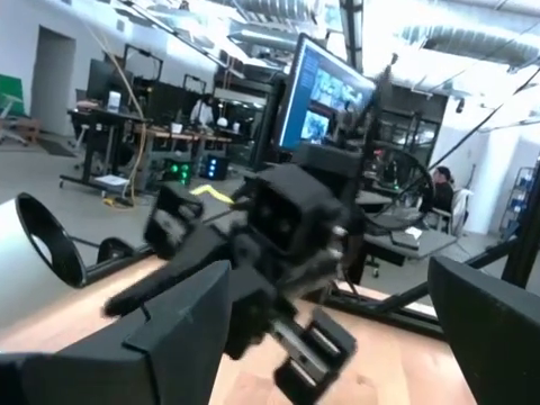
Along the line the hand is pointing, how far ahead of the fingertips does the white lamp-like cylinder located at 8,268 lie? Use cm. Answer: About 16.8cm along the axis.
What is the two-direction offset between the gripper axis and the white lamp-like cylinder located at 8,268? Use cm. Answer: Shift 25.1cm to the left and 9.6cm down.
